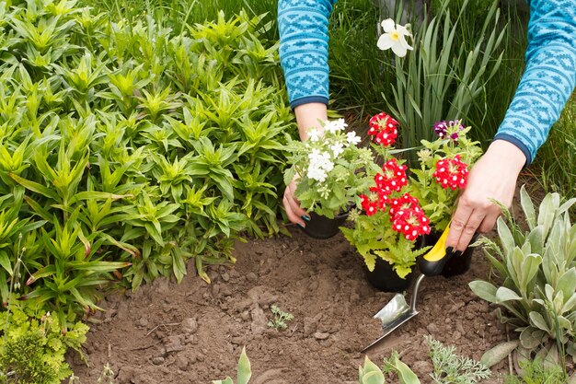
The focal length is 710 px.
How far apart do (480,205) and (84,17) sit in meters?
1.85

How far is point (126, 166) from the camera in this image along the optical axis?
239 centimetres

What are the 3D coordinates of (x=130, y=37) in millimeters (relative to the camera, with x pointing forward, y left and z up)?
(2953, 655, 642)

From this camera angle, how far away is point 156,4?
3629 mm

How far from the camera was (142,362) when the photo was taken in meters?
2.26

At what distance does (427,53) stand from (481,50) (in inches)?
21.2

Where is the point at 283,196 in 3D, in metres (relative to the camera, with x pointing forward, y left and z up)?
(2.54, 0.01, -0.02)

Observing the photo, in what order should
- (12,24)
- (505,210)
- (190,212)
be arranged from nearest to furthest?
(505,210), (190,212), (12,24)

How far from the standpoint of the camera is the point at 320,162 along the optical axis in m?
2.08

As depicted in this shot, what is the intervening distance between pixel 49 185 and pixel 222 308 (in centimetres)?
70

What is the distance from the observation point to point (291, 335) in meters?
2.36

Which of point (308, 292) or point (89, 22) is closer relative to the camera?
point (308, 292)

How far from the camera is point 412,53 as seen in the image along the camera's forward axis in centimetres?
259

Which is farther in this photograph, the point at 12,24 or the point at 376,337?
the point at 12,24

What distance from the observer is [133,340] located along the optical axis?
2330 mm

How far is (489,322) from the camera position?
2.36 meters

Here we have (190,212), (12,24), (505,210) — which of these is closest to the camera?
(505,210)

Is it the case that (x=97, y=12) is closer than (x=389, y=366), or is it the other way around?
(x=389, y=366)

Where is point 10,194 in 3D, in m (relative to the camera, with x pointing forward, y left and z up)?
(2.23, 0.87, -0.01)

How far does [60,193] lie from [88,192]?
0.09 metres

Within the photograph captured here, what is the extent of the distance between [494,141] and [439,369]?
73 cm

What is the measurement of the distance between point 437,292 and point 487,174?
1.75 ft

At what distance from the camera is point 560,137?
2.86 meters
